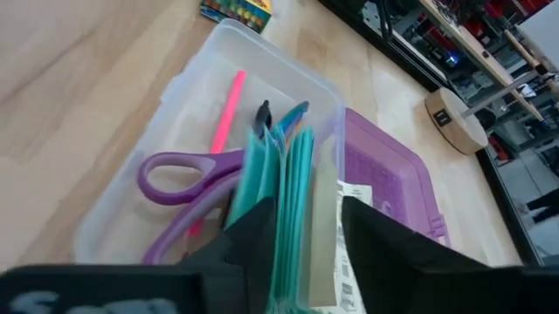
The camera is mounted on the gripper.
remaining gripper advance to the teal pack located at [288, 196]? 0.4 in.
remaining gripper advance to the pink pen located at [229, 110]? 5.2 in.
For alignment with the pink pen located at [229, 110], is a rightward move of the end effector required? No.
